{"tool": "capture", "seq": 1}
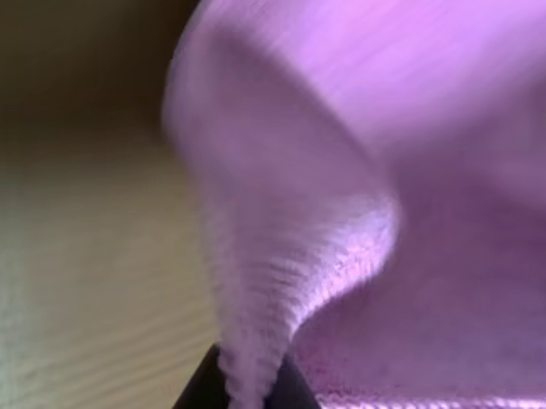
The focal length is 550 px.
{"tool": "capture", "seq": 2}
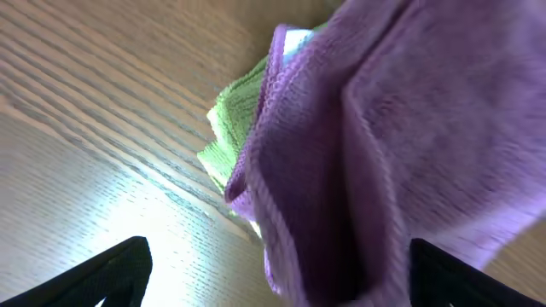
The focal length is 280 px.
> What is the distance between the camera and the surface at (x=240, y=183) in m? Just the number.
0.148
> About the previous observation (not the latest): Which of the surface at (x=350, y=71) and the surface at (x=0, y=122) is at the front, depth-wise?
surface at (x=0, y=122)
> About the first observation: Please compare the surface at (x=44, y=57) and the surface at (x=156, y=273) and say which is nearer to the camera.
surface at (x=44, y=57)
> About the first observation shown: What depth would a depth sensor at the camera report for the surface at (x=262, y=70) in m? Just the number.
0.130
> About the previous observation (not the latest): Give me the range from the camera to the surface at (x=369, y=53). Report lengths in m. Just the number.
0.147
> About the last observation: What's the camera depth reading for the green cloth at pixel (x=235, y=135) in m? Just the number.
0.163
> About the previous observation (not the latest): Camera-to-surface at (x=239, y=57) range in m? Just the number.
0.125
